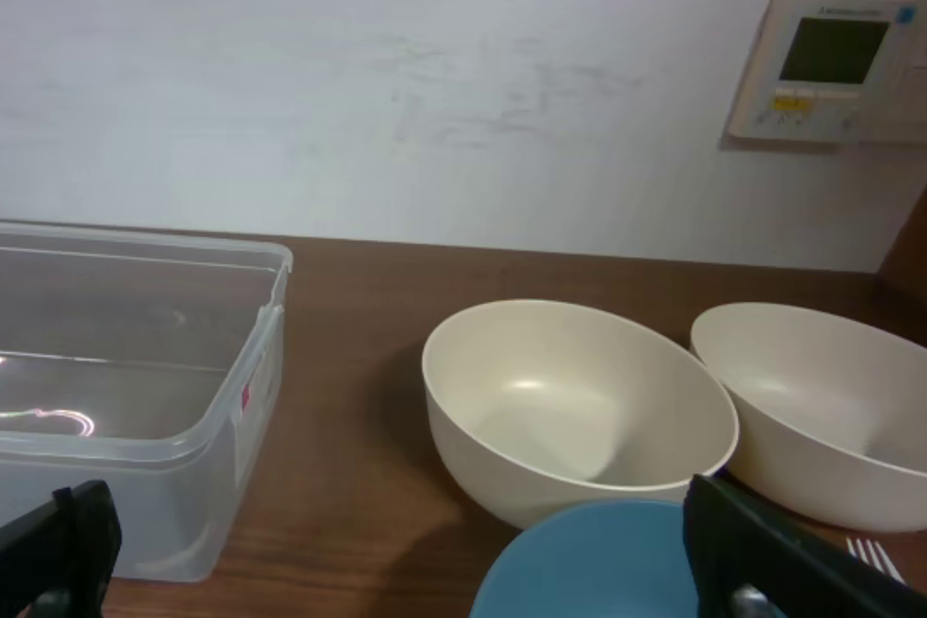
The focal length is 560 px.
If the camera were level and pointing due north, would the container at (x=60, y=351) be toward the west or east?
west

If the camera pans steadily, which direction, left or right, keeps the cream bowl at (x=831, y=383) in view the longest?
right

